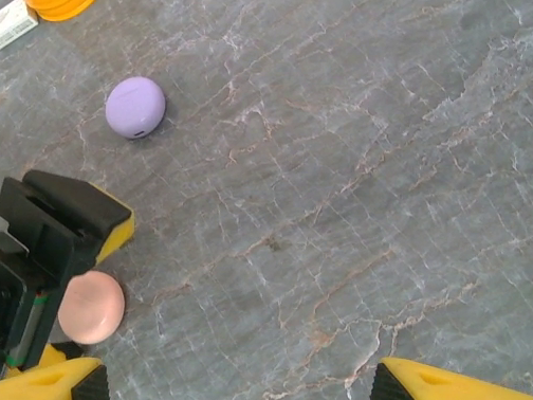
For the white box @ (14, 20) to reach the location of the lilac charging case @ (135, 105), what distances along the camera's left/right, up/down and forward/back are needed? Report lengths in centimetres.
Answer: right 14.3, then down 11.0, then back 9.1
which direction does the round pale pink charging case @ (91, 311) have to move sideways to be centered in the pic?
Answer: right
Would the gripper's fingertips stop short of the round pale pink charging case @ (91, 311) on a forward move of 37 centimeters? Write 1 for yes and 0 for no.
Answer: 0
